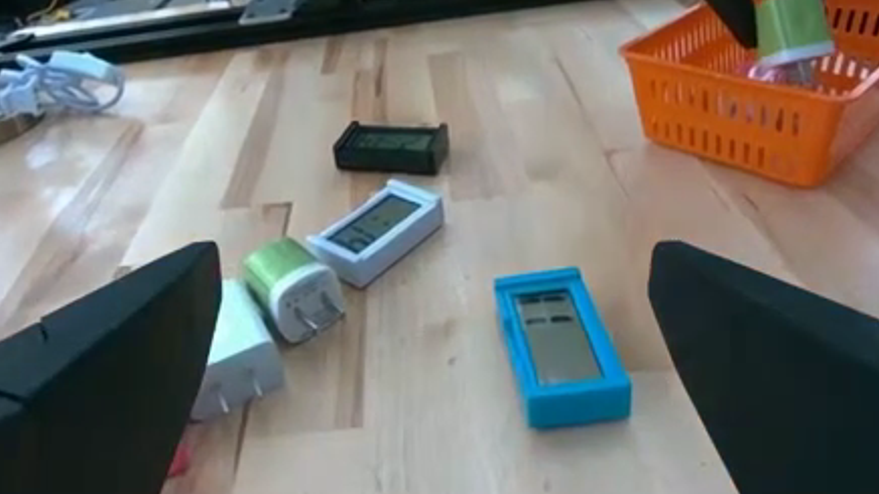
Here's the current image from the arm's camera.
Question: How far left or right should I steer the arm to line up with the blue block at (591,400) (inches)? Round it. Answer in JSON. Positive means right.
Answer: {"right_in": 2}

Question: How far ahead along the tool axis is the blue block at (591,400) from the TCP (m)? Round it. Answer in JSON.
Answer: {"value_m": 0.08}

